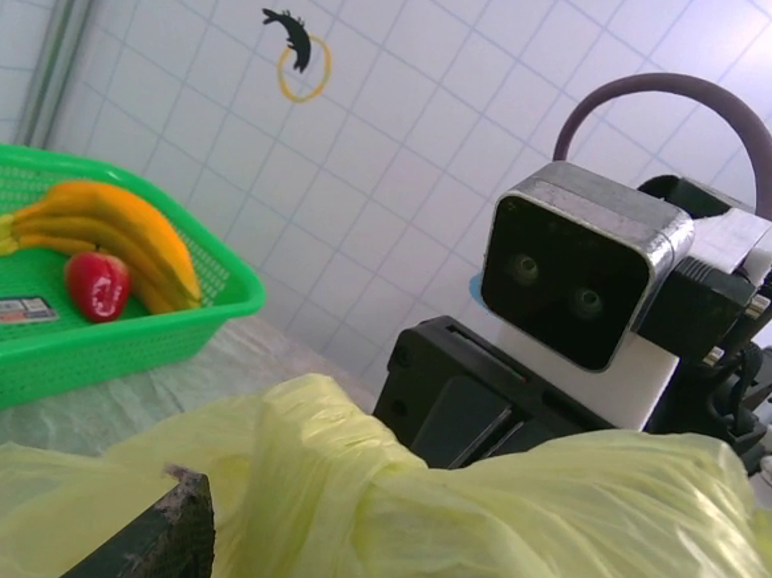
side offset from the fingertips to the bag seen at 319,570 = 0.8 cm left
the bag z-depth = 9.6 cm
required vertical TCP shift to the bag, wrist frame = 1.2 cm down
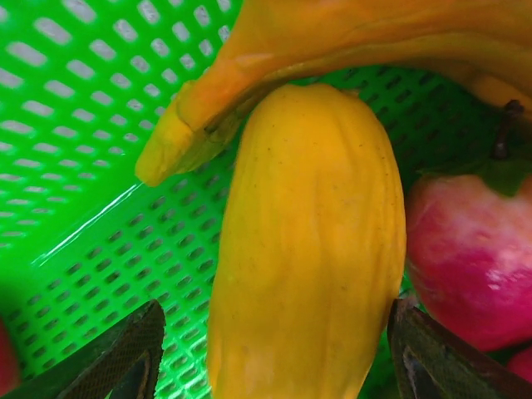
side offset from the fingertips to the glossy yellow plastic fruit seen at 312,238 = 0.9 cm right
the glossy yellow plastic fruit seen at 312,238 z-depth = 7.9 cm
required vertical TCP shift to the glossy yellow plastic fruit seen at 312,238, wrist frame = 3.0 cm up
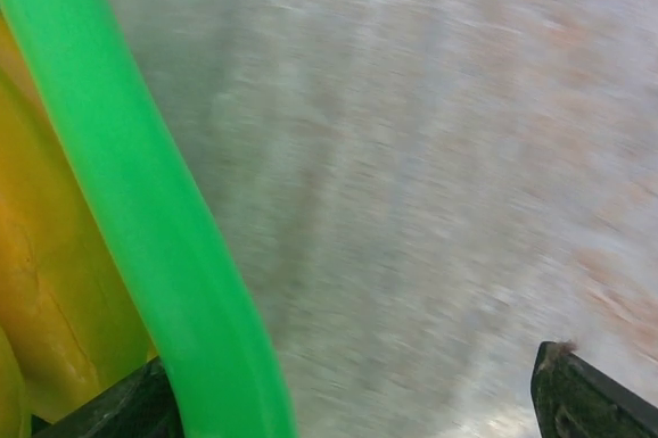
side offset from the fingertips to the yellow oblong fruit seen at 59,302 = 5.5 cm left
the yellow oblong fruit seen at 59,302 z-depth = 7.9 cm
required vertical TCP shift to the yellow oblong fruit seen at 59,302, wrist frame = 2.3 cm up
